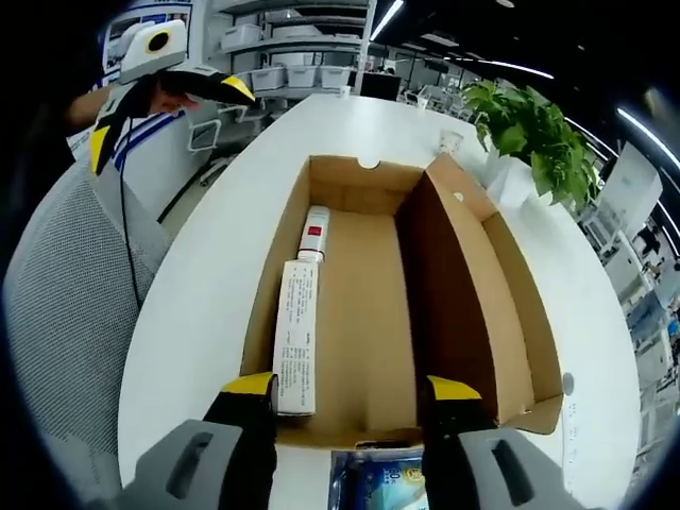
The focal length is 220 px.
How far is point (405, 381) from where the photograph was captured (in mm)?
190

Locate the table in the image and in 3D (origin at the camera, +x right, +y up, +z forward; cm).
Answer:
[202,319], at (-15.9, -4.9, 19.9)

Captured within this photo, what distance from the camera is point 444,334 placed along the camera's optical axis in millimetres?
181

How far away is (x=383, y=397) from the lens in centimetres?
17.9

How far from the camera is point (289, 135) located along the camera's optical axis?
0.518 metres

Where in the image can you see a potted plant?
[531, 133]

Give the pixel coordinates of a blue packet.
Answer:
(377, 487)

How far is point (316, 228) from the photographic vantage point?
252mm

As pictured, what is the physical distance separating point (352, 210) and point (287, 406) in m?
0.269

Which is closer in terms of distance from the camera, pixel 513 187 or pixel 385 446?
pixel 385 446

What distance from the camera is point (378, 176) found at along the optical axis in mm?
274

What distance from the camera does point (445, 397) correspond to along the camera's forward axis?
81mm

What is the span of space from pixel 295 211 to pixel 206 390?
7.80 inches

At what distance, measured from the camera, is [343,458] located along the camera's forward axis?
0.467 ft

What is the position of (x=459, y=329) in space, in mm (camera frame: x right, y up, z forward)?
(88, -46, 163)

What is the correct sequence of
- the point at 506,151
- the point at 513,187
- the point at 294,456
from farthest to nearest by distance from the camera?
the point at 513,187 → the point at 506,151 → the point at 294,456

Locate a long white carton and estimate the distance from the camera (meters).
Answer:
[296,334], 0.143 meters

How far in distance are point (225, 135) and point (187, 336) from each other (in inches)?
75.68

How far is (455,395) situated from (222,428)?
0.311ft

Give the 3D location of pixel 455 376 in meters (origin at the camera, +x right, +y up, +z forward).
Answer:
(0.083, -0.083, 0.152)

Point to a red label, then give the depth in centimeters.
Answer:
(315,232), 24.9 centimeters

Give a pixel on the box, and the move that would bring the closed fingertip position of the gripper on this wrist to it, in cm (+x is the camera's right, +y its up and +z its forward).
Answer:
(377, 319), offset (1.6, 0.8, 9.9)

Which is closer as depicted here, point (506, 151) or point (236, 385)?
point (236, 385)
